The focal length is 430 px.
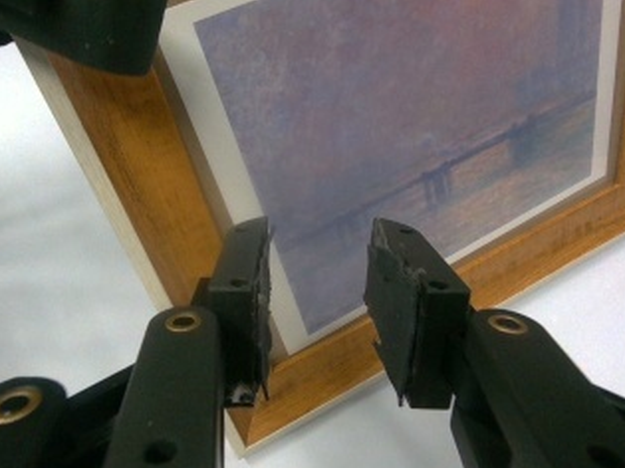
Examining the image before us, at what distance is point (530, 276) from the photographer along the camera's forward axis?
0.714 ft

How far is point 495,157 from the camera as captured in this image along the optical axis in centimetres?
18.6

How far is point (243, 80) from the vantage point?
0.336 ft

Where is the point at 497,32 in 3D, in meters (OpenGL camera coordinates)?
(0.062, 0.068, -0.151)

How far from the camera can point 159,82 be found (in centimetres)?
9.6

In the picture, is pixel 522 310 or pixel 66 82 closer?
pixel 66 82

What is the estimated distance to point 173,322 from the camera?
2.71 inches

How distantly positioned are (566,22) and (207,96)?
0.149 metres

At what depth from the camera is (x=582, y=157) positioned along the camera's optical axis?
20.9 centimetres

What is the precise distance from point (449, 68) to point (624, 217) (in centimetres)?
15.1

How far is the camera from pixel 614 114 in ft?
0.671

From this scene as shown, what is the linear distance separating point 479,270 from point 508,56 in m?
0.094

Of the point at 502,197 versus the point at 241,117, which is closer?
the point at 241,117

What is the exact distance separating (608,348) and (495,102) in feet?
0.409

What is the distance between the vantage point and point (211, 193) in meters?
0.112

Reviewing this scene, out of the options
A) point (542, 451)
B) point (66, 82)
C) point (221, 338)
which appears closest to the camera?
point (542, 451)

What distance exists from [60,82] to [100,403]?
81mm

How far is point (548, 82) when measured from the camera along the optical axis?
0.589ft

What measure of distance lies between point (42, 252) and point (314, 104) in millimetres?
211

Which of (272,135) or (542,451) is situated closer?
(542,451)

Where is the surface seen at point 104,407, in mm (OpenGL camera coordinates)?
(-32, -26, -63)

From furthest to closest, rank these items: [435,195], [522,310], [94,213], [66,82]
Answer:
[94,213], [522,310], [435,195], [66,82]

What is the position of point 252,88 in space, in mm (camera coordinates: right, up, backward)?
(-15, 36, -105)
